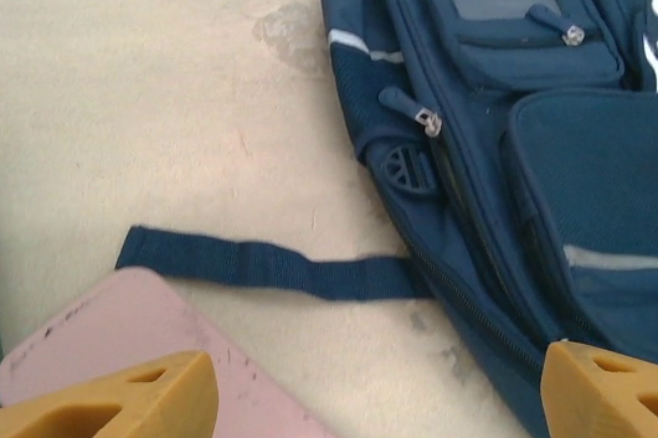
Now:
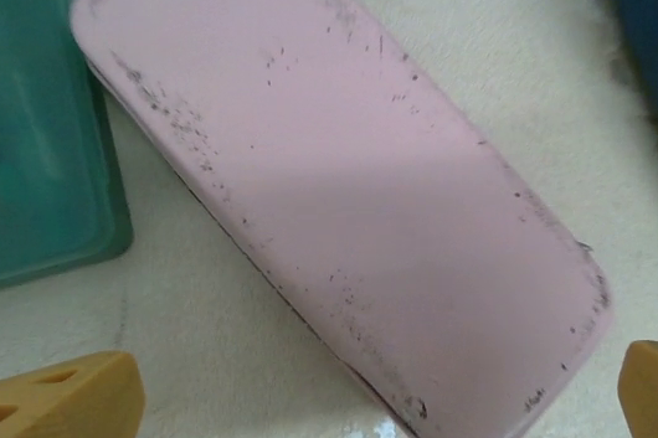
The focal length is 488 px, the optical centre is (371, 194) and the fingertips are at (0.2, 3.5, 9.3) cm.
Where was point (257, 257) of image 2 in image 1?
out of view
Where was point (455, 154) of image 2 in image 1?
[286, 428]
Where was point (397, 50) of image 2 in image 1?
[241, 357]
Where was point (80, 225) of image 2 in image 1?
out of view
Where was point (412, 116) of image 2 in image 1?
[254, 407]
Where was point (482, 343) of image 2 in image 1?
out of view
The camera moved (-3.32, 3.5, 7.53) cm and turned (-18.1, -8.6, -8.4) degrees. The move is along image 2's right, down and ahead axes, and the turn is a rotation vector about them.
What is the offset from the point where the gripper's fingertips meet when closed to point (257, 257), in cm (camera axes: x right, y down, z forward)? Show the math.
In image 1: out of view, so can't triangulate
Estimated depth ~ 11.9 cm
Right of the camera = (x - centre x) * depth / focal length = (257 - 371) * 11.9 / 488 = -2.8 cm
Down from the camera = (y - centre y) * depth / focal length = (257 - 194) * 11.9 / 488 = 1.5 cm
Offset = (right, down, depth) - fingertips = (-2.8, 1.5, 11.9) - (0.2, 3.5, 9.3) = (-3.0, -2.0, 2.6) cm
Would the fingertips close on that exact spot? no
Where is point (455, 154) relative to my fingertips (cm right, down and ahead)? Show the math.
In image 1: (286, 428)
Lens distortion: small
Without the rotation = (286, 428) rotated by (18.1, 8.6, 8.4) degrees = (345, 248)
Parallax in x = 345 - 455 = -110 px
Pixels from centre = 345 - 371 = -26 px
Depth = (focal length * move right - pixels from centre * move ahead) / parallax = (488 * (-3.32) - (-26) * 7.53) / (-110) = (-1620.16 - (-195.78)) / (-110) = -1424.38 / (-110) = 12.9 cm
Right of the camera = (x - centre x) * depth / focal length = (455 - 371) * 12.9 / 488 = 2.2 cm
Down from the camera = (y - centre y) * depth / focal length = (154 - 194) * 12.9 / 488 = -1.1 cm
Offset = (right, down, depth) - fingertips = (2.2, -1.1, 12.9) - (0.2, 3.5, 9.3) = (2.0, -4.6, 3.6) cm
Would the fingertips close on that exact spot? no
